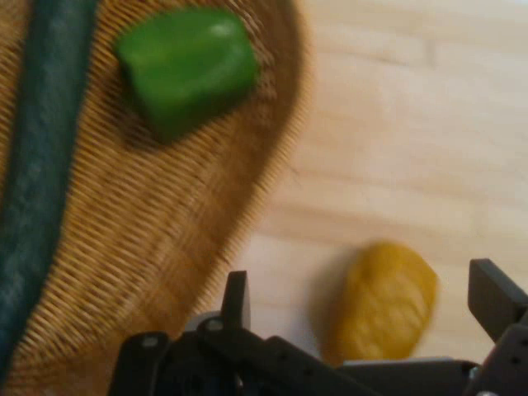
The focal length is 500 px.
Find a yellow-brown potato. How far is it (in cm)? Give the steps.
Location: (387, 299)
Edge pixels: (342, 293), (423, 330)
Size in the image = √((423 − 342)² + (330 − 293)²) = 89 px
Actual size ≈ 4.9 cm
Distance = focal length × actual size ÷ size in the image = 500 × 4.9 ÷ 89 = 27.5 cm
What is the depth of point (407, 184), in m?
0.353
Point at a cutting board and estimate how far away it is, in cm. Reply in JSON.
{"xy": [412, 140], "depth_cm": 36.0}
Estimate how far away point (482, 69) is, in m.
0.374
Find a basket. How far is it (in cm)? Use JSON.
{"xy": [166, 239], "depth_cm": 32.8}
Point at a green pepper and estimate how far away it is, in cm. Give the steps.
Location: (186, 67)
Edge pixels: (128, 97), (246, 32)
Size in the image = √((246 − 128)² + (97 − 32)²) = 135 px
Actual size ≈ 8.0 cm
Distance = focal length × actual size ÷ size in the image = 500 × 8.0 ÷ 135 = 29.6 cm
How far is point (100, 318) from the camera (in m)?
0.316
